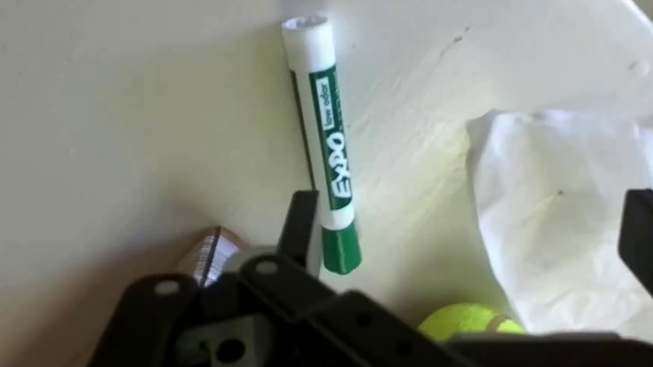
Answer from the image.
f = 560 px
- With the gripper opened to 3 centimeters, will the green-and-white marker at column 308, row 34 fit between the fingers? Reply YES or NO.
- YES
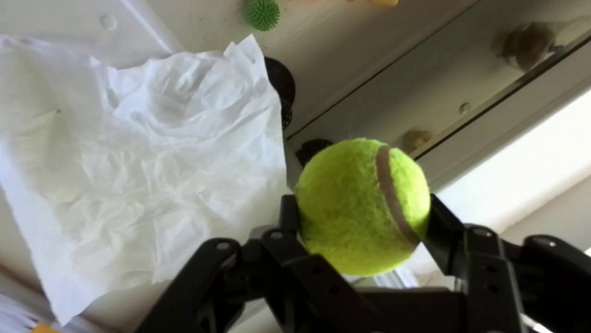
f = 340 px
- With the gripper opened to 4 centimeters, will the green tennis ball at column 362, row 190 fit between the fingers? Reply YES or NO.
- NO
